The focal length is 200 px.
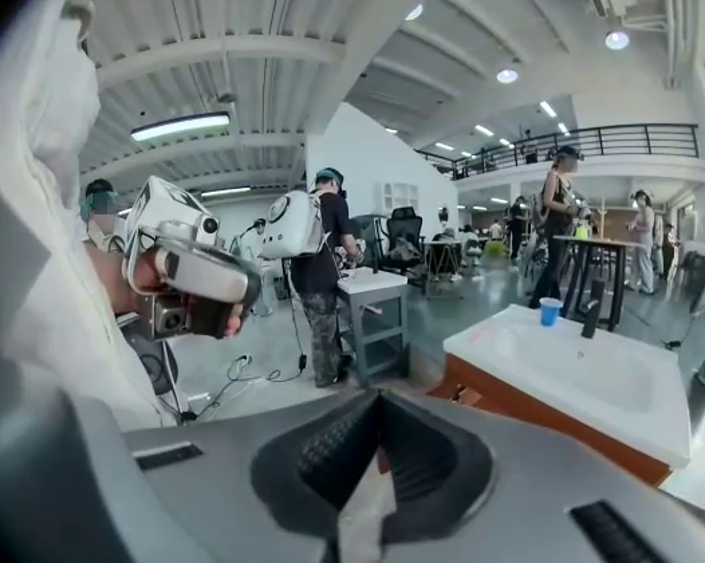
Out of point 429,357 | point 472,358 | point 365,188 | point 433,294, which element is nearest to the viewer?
point 472,358

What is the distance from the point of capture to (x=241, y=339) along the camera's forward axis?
233.5cm

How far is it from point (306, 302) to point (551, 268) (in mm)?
2136

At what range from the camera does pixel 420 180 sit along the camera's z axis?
14.271ft

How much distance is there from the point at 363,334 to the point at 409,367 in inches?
20.20

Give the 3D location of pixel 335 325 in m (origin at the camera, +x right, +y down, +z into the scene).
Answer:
(-0.119, 0.300, 1.386)

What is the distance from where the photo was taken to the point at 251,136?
2704 millimetres

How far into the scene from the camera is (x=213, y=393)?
1433 millimetres

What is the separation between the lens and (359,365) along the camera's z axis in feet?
4.260

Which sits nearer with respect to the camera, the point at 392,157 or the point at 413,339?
the point at 413,339

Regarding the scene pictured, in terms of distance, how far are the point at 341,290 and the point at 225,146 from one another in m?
3.150

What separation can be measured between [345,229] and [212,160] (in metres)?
4.112

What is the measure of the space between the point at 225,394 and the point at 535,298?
300.0 cm

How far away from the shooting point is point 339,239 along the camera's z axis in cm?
127.3

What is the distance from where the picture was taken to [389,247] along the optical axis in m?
2.856

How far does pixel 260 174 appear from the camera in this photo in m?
4.406

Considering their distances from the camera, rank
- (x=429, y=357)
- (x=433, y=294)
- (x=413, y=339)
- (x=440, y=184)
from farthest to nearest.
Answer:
(x=440, y=184)
(x=433, y=294)
(x=413, y=339)
(x=429, y=357)

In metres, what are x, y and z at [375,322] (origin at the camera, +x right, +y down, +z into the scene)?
(0.173, 0.308, 1.491)

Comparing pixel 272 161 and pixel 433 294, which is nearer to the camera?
pixel 433 294

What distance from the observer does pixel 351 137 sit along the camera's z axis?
3.458m

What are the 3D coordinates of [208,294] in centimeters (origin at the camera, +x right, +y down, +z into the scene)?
(-11.4, 0.9, 14.7)

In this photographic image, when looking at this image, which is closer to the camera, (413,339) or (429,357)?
(429,357)

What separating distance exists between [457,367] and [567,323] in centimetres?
42.4
